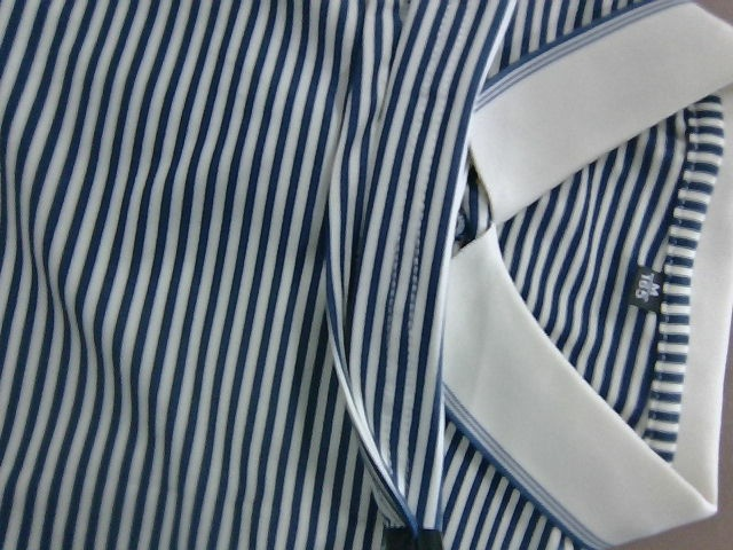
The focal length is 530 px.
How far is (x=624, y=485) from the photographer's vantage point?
6.90 inches

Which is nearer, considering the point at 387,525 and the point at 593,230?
the point at 387,525

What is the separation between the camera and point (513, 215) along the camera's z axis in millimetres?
186

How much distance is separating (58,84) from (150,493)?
129 mm

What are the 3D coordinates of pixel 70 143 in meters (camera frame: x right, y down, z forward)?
(-0.091, -0.040, 0.161)

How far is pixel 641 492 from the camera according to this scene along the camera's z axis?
175 millimetres

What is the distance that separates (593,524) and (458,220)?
11.1 centimetres

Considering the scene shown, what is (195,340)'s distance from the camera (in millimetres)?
165

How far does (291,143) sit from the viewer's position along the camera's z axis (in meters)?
0.17

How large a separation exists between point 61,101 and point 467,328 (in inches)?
5.75

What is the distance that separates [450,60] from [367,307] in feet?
0.27

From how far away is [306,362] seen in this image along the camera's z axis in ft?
0.56

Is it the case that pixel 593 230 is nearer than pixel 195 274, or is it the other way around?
pixel 195 274

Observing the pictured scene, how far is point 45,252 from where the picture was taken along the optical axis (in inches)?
6.20

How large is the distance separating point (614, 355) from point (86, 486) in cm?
17.8

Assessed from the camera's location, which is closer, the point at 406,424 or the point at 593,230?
the point at 406,424

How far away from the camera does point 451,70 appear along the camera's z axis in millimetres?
167

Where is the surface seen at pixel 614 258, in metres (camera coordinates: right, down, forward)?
(0.087, -0.005, 0.188)

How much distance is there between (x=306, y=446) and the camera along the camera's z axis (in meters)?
0.17

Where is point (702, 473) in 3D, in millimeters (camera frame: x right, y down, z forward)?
(116, 69, 182)

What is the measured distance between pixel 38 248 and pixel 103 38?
67mm
